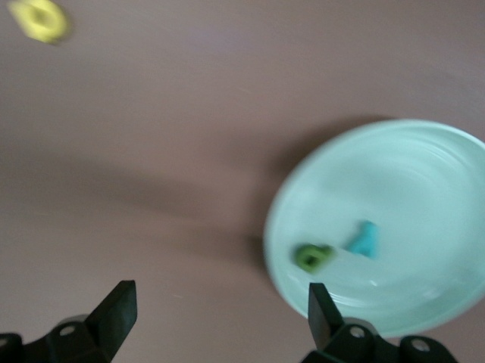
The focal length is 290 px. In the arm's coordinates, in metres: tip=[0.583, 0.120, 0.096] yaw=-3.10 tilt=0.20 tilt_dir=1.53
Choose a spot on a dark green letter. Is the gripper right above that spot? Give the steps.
Dark green letter: pixel (314, 257)
Where the gripper would land: (232, 215)
Error right in the image ≈ 0.073 m
Error up in the image ≈ -0.040 m
Image right, in the arm's axes = (cos(yaw), sin(yaw)) = (cos(-3.10), sin(-3.10)) = (-0.999, -0.042)
Image up, in the arm's axes = (-sin(yaw), cos(yaw)) = (0.042, -0.999)
Move = error right × image right + error up × image up = 0.073 × (-0.999, -0.042) + (-0.040) × (0.042, -0.999) = (-0.075, 0.037) m
Goal = tip + move = (0.583, 0.120) + (-0.075, 0.037) = (0.508, 0.157) m
Length of the move = √((-0.075)² + 0.037²) = 0.084 m
Lined up (within 0.02 m)? 0.084 ≥ 0.02, so no
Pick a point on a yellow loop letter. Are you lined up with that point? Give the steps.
Yellow loop letter: pixel (42, 19)
Where the gripper would land: (232, 215)
Error right in the image ≈ -0.133 m
Error up in the image ≈ 0.155 m
Image right, in the arm's axes = (cos(yaw), sin(yaw)) = (cos(-3.10), sin(-3.10)) = (-0.999, -0.042)
Image up, in the arm's axes = (-sin(yaw), cos(yaw)) = (0.042, -0.999)
Move = error right × image right + error up × image up = -0.133 × (-0.999, -0.042) + 0.155 × (0.042, -0.999) = (0.139, -0.149) m
Goal = tip + move = (0.583, 0.120) + (0.139, -0.149) = (0.722, -0.029) m
Length of the move = √(0.139² + (-0.149)²) = 0.204 m
Lined up (within 0.02 m)? 0.204 ≥ 0.02, so no
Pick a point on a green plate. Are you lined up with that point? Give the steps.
Green plate: pixel (424, 159)
Where the gripper would land: (232, 215)
Error right in the image ≈ 0.155 m
Error up in the image ≈ 0.053 m
Image right, in the arm's axes = (cos(yaw), sin(yaw)) = (cos(-3.10), sin(-3.10)) = (-0.999, -0.042)
Image up, in the arm's axes = (-sin(yaw), cos(yaw)) = (0.042, -0.999)
Move = error right × image right + error up × image up = 0.155 × (-0.999, -0.042) + 0.053 × (0.042, -0.999) = (-0.153, -0.059) m
Goal = tip + move = (0.583, 0.120) + (-0.153, -0.059) = (0.430, 0.061) m
Length of the move = √((-0.153)² + (-0.059)²) = 0.164 m
Lined up (within 0.02 m)? 0.164 ≥ 0.02, so no
